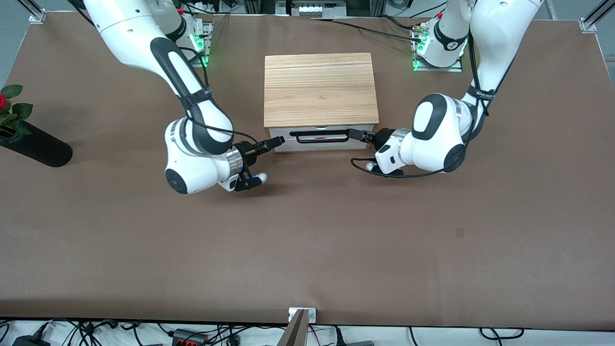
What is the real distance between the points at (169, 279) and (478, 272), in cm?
98.9
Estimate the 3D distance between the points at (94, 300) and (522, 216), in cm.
142.4
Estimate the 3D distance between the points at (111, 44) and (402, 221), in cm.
93.4
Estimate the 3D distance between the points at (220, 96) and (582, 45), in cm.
150.1
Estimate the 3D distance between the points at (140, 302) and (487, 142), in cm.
130.7
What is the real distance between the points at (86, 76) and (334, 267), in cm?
122.0
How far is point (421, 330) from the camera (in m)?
0.953
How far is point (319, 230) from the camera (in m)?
1.052
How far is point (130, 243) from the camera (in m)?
1.034
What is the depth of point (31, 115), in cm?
119.6
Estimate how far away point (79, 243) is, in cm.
103.7
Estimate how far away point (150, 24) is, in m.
0.635
